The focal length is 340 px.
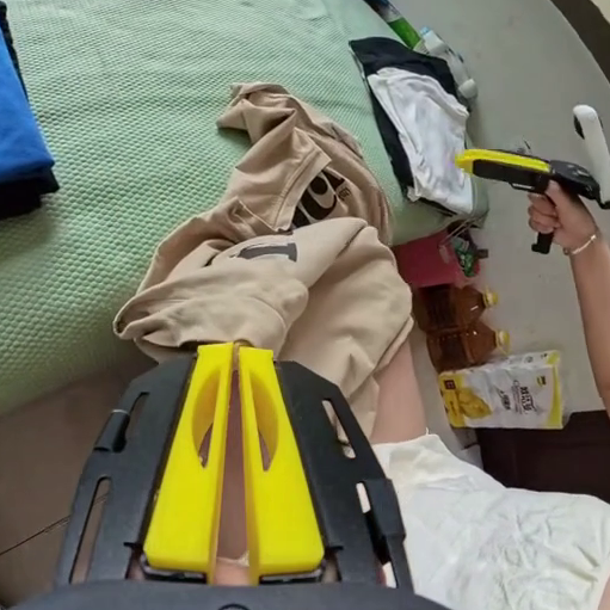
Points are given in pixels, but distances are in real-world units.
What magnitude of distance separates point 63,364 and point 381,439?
40.0 centimetres

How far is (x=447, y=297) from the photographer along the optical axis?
1384 mm

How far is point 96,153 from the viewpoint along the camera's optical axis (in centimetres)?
30.3

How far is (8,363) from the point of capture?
22.5 centimetres

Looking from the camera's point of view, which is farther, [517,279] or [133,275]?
[517,279]

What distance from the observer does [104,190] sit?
0.999ft

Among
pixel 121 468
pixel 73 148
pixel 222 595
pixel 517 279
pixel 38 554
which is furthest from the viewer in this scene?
pixel 517 279

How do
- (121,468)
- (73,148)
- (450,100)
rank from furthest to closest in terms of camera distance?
1. (450,100)
2. (73,148)
3. (121,468)

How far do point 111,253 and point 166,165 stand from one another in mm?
127

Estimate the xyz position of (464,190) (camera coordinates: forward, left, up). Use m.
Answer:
(0.767, -0.392, 0.284)

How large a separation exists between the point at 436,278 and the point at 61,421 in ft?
4.376

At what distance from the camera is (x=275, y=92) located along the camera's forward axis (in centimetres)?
47.4

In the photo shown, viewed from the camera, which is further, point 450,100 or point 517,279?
point 517,279

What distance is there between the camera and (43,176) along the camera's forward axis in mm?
241

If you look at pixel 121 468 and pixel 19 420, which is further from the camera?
pixel 19 420

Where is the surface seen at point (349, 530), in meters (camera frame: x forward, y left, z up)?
(0.063, -0.012, -0.049)

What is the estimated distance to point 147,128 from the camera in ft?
1.150

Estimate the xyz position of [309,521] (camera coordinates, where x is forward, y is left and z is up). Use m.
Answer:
(0.065, -0.003, -0.047)

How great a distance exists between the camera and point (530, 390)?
3.969ft

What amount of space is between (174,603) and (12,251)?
336 mm

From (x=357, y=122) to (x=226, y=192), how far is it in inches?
14.98

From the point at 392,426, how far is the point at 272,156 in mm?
391

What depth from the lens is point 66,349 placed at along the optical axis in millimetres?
274
